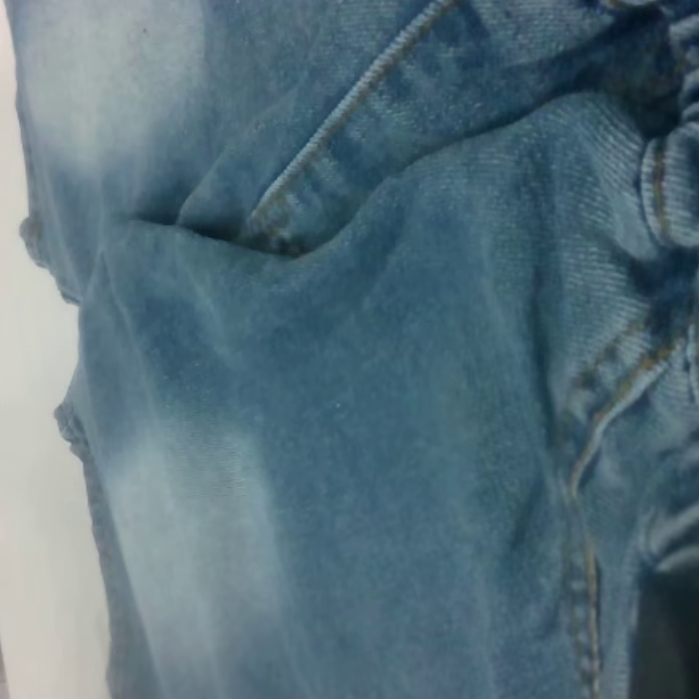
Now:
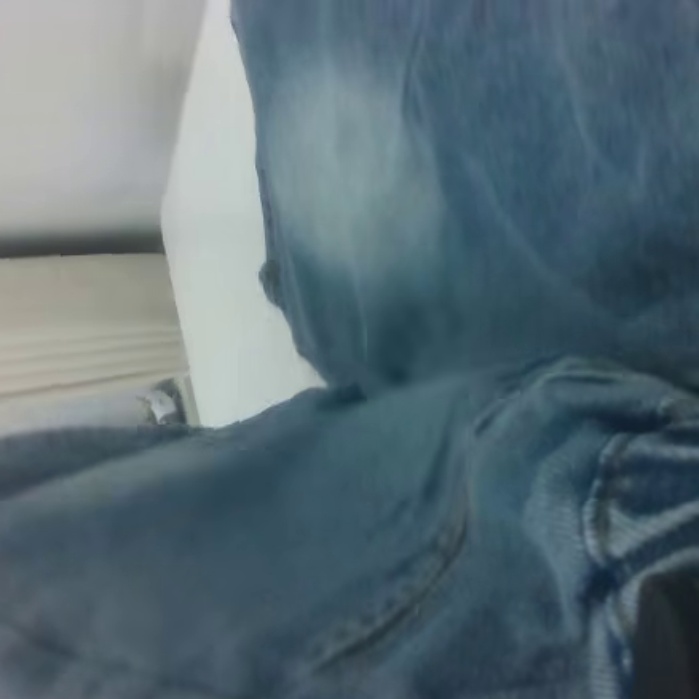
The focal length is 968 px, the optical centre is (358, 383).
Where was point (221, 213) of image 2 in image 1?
out of view
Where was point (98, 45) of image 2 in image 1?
out of view
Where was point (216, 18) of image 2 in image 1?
out of view
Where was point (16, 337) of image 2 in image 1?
out of view
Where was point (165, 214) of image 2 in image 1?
out of view
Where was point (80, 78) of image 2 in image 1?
out of view
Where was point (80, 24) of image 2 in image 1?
out of view
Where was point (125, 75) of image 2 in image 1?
out of view
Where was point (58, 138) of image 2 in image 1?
out of view
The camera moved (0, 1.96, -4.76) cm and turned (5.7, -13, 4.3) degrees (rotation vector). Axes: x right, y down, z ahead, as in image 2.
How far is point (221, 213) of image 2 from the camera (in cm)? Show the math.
Same point in image 1: out of view, so can't triangulate
Depth ≈ 71.0 cm
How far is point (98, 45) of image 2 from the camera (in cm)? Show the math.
Same point in image 1: out of view, so can't triangulate
Depth ≈ 72.6 cm
